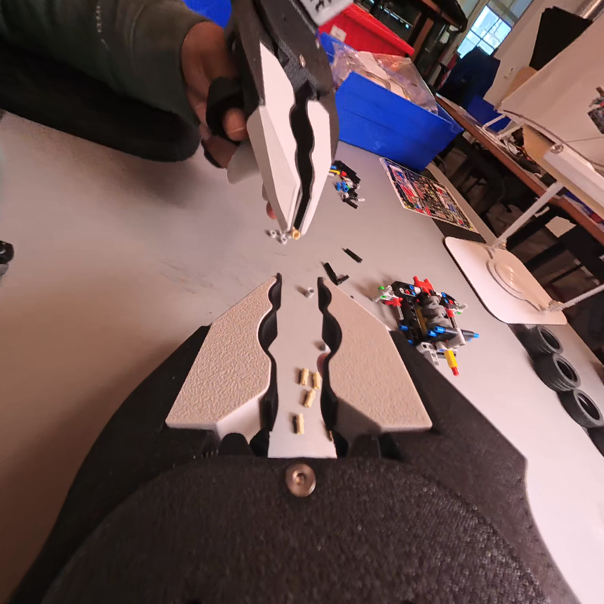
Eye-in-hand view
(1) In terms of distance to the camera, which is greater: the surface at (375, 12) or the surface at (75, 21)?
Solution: the surface at (375, 12)
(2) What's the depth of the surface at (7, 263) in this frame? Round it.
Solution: 16 centimeters
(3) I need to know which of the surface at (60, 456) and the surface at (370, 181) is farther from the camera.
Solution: the surface at (370, 181)
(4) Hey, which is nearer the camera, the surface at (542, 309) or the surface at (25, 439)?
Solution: the surface at (25, 439)
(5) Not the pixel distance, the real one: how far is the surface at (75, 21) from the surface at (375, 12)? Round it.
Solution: 423 centimeters
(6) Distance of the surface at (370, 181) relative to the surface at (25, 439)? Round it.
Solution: 50 centimeters
